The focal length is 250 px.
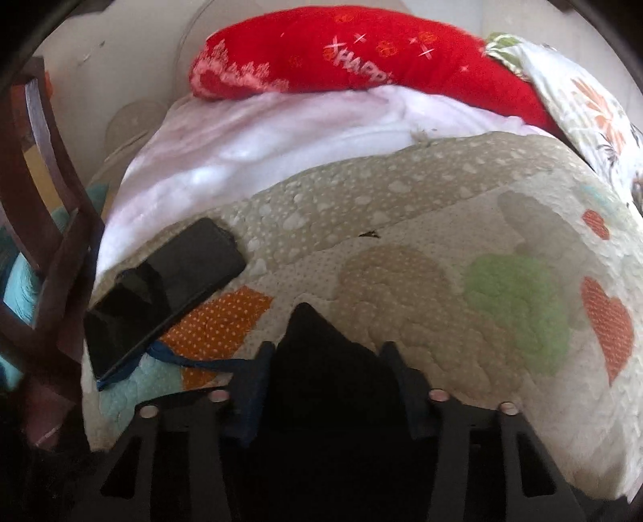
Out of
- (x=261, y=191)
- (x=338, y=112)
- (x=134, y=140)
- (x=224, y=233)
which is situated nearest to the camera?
(x=224, y=233)

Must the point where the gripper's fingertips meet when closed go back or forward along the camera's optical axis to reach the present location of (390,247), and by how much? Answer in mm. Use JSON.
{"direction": "forward", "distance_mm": 31}

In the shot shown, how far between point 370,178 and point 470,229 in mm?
98

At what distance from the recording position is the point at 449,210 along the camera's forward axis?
17.4 cm

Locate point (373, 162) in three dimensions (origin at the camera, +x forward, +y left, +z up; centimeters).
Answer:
(21.9, -4.9, 11.9)

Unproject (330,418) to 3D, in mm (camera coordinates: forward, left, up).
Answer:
(93, -3, -56)

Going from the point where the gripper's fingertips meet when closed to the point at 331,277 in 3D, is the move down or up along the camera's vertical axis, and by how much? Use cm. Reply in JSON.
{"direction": "up", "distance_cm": 4.1}

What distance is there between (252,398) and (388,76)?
21.74 inches

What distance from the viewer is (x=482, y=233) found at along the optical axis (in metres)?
0.158

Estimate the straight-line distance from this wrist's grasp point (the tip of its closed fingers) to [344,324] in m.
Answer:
0.019

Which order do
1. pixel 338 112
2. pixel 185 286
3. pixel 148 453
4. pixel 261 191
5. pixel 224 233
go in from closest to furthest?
pixel 148 453 < pixel 185 286 < pixel 224 233 < pixel 261 191 < pixel 338 112

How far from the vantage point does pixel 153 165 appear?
30.3 cm

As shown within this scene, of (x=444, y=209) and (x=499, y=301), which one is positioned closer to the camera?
(x=499, y=301)

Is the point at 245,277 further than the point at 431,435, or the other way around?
the point at 245,277

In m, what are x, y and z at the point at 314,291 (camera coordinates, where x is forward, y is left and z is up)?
(0.150, 0.005, -0.004)

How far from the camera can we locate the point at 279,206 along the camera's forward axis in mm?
199

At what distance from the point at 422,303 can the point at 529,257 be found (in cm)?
10.3

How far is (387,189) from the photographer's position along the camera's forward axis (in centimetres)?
19.5

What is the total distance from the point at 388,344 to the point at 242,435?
7.6 cm

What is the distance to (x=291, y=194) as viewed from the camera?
20.6 centimetres

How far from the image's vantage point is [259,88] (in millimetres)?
458

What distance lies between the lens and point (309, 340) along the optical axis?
0.401 feet

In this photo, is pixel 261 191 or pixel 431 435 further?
pixel 261 191

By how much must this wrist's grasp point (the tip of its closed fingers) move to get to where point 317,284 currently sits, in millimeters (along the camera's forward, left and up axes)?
(23, 5, 36)

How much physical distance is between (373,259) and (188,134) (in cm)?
52.0

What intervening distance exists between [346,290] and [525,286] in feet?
0.410

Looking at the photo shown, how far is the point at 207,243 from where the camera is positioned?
0.181m
